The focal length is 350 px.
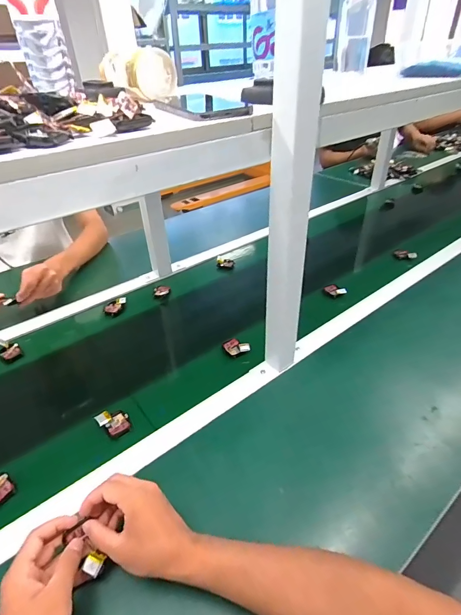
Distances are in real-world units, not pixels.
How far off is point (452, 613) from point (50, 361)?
1.12 m

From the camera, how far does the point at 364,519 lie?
0.44 m

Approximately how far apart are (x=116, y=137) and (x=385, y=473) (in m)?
0.53

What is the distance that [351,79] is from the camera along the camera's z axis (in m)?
0.74

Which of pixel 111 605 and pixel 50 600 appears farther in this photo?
pixel 111 605

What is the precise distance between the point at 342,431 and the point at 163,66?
0.61 metres

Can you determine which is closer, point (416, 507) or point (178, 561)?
point (178, 561)

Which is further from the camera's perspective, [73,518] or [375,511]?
[375,511]

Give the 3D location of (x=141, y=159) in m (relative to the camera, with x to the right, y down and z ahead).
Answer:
(-0.087, -0.146, 0.346)

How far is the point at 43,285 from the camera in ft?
2.54

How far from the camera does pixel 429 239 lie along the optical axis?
1.25 m

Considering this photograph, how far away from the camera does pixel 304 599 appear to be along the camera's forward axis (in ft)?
1.09

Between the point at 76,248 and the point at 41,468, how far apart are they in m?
0.57

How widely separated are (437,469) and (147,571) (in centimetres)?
39.1

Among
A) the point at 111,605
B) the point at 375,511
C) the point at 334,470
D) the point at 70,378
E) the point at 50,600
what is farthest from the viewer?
the point at 70,378

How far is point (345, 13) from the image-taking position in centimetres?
69.2

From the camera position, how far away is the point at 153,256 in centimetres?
87.9

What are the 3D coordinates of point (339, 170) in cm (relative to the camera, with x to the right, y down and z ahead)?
(48.0, -60.4, 155.2)

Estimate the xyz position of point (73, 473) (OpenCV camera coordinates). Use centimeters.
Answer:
(-22.6, 23.9, 50.7)

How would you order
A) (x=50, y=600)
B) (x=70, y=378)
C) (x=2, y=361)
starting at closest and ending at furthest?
(x=50, y=600), (x=2, y=361), (x=70, y=378)

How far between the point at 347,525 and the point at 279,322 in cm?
29.4

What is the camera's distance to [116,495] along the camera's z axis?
0.38 meters

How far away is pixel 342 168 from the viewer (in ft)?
4.98
